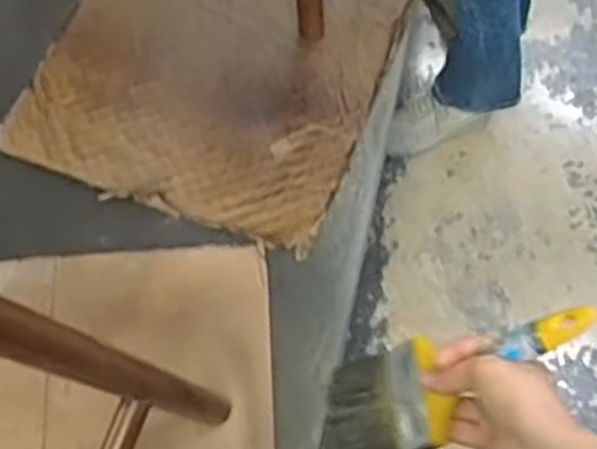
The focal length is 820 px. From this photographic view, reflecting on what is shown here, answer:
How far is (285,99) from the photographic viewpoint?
47.96 inches

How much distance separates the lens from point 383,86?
1.22 meters

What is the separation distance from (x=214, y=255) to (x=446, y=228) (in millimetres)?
604

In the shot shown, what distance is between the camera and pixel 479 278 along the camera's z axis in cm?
152.9

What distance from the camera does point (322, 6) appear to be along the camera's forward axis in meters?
1.23

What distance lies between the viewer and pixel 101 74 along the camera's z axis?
1.24 meters

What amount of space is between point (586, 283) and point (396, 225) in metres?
0.37

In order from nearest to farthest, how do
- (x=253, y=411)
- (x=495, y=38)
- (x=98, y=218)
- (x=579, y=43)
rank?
1. (x=253, y=411)
2. (x=98, y=218)
3. (x=495, y=38)
4. (x=579, y=43)

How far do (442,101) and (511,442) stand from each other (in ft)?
3.70

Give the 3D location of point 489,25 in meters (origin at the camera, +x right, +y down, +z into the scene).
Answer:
(0.310, -0.323, 1.313)

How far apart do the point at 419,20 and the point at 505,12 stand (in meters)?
0.53

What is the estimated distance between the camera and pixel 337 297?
111.5cm

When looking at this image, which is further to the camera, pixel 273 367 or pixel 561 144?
pixel 561 144

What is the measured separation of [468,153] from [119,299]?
81.3 centimetres

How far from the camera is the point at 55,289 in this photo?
111.5 cm

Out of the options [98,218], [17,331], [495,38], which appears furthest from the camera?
[495,38]

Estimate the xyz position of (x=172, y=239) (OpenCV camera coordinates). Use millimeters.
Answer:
(-172, 20, 1143)

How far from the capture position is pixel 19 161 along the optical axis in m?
1.20

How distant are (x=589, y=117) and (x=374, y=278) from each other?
0.57 m

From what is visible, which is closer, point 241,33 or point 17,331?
point 17,331

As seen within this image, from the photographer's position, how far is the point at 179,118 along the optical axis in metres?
1.21

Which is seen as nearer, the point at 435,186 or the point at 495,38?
the point at 495,38

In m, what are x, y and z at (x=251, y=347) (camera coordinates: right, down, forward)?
(-0.061, 0.159, 1.073)
